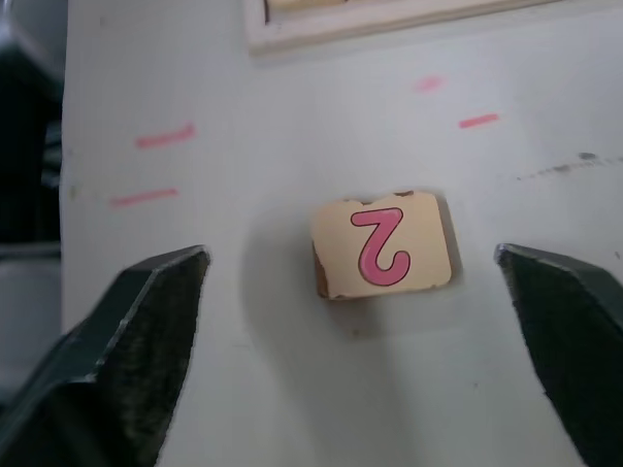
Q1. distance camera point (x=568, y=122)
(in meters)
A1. 0.114 m.

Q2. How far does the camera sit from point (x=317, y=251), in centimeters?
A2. 11.3 cm.

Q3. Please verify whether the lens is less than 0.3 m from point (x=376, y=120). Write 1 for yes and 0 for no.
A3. 1

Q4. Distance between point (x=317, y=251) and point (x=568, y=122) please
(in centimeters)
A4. 8.1 cm.

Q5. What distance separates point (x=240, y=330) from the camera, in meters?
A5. 0.110 m.

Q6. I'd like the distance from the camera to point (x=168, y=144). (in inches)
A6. 5.2 in.

